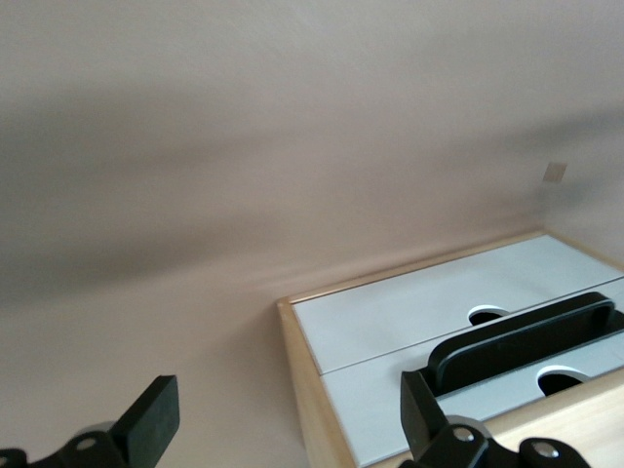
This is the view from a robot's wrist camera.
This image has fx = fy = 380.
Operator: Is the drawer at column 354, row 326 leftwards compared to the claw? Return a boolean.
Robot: False
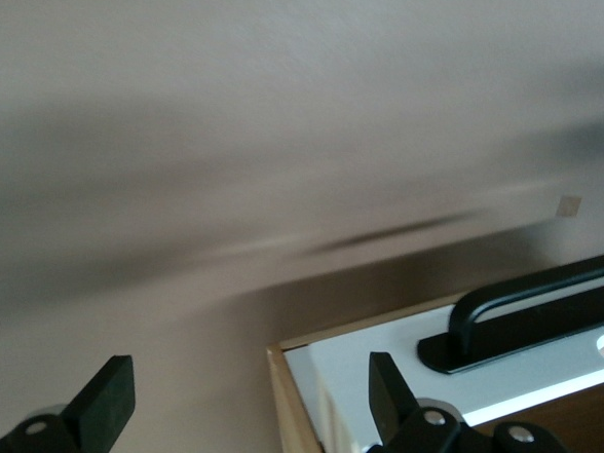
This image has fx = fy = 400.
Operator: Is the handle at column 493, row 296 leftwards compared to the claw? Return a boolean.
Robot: False
